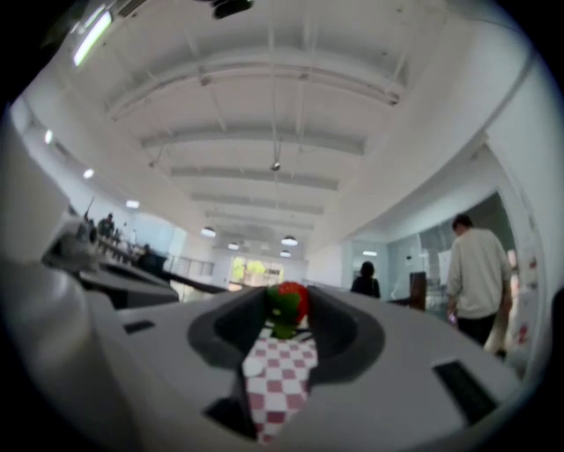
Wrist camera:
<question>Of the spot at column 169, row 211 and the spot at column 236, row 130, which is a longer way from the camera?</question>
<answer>The spot at column 169, row 211.</answer>
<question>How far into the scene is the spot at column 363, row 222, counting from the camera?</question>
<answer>2.33 m.</answer>
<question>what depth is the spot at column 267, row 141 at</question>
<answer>2.41 m.</answer>
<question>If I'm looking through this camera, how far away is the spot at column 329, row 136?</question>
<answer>2.33 m.</answer>
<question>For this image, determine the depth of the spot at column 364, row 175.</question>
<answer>2.41 m.</answer>
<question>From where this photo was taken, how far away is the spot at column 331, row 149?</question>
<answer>2.37 m.</answer>
